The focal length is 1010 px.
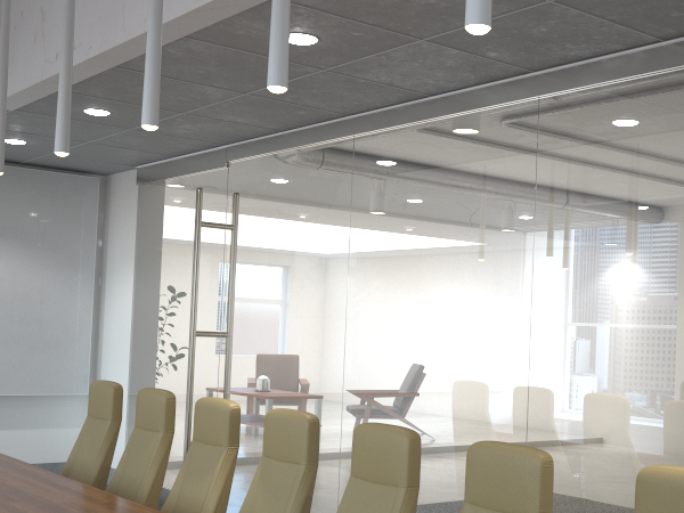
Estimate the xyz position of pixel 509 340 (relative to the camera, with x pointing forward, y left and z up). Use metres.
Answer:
(6.40, -1.07, -0.54)

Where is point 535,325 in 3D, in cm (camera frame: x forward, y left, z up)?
(622, -120, -43)

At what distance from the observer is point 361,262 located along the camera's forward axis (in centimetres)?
778

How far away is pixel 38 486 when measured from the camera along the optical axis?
5.73 m

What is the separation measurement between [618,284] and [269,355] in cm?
385

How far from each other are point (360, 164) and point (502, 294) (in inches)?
75.4

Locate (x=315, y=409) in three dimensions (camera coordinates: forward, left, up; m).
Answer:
(8.15, 0.21, -1.23)

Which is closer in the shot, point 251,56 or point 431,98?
point 251,56

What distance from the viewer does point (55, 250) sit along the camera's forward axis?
11537 mm

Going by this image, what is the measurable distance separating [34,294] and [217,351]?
9.50 ft

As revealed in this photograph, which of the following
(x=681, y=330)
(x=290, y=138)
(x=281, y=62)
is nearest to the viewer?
(x=281, y=62)

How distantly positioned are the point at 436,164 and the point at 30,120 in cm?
380

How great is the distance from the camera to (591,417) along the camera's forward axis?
5.79 m

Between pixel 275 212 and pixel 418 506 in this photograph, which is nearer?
pixel 418 506

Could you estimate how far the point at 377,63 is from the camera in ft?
21.0

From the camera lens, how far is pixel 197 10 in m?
5.52

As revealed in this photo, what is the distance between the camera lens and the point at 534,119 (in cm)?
638

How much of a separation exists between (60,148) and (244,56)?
1.70 m

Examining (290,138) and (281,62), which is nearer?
(281,62)

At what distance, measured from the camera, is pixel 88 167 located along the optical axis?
11.5 m

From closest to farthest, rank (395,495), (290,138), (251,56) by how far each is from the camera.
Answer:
(395,495), (251,56), (290,138)

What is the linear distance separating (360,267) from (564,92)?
7.53 feet

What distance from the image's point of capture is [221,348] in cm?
948
